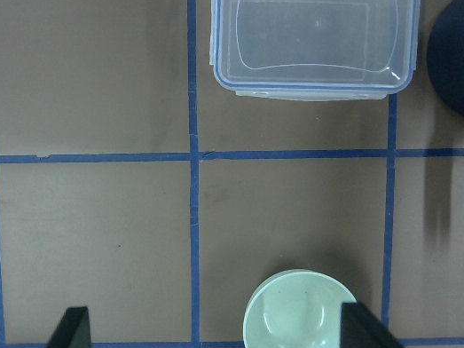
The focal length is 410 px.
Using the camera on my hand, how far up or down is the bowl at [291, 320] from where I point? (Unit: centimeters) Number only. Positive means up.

-17.0

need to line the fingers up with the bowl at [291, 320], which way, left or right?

right

